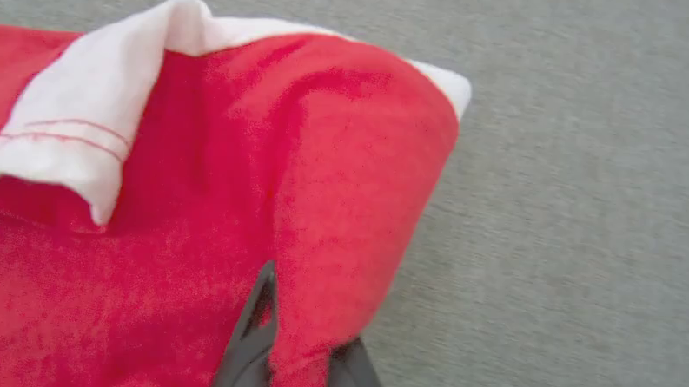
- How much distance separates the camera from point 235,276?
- 12 centimeters
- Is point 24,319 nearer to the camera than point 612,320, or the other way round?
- point 24,319
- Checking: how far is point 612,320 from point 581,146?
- 7 centimeters
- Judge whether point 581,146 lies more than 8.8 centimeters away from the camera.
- yes
